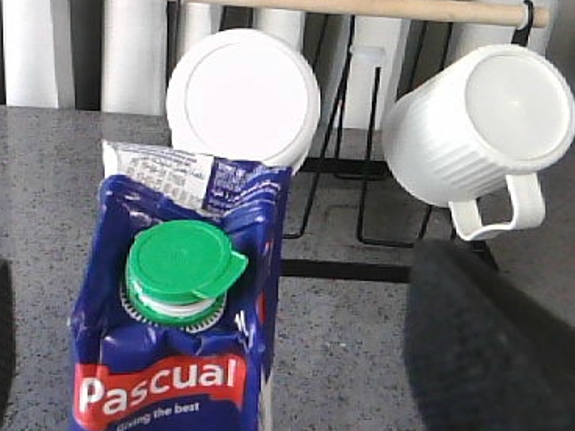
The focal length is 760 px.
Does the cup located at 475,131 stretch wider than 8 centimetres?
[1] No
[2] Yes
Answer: [2]
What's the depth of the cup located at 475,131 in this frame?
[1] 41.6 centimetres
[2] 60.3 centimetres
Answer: [1]
